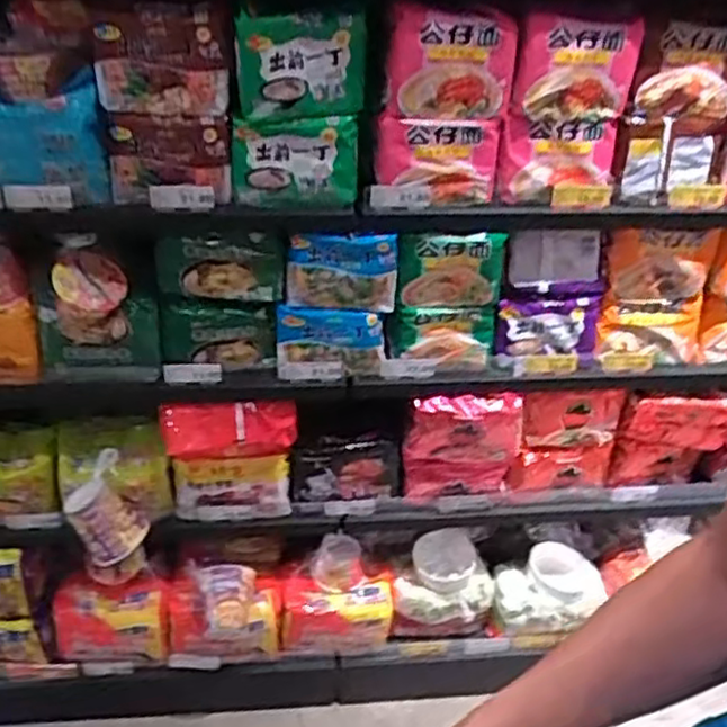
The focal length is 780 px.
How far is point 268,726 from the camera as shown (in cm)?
155.8

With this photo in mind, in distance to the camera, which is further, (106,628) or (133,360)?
(106,628)

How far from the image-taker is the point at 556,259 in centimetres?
122.6

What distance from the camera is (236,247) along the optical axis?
3.727 feet

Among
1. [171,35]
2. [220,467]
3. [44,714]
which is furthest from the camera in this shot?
[44,714]

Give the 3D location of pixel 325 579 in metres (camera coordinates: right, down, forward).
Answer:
(-0.072, 0.409, 1.492)

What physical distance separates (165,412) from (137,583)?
1.252 ft

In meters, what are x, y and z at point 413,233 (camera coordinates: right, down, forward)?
(0.073, -0.191, 1.136)

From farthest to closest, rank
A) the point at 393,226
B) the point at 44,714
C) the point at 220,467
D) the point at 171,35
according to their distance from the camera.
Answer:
the point at 44,714 → the point at 220,467 → the point at 393,226 → the point at 171,35

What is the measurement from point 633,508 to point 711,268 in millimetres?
496

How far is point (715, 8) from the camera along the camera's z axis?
1.108 m

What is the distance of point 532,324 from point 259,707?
37.40 inches

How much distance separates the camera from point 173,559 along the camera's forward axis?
1.457 m

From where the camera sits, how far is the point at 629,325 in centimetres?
130.8

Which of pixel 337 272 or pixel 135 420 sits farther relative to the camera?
pixel 135 420

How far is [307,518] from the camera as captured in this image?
1.401 metres

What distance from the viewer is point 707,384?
4.529ft

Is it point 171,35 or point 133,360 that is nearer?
point 171,35

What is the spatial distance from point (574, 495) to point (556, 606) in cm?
23.6

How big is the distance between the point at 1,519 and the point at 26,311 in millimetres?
413

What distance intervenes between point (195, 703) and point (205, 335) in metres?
0.790

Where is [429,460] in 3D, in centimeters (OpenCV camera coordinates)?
(11.5, 17.0, 137.2)

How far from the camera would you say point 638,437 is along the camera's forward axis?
141.4 cm
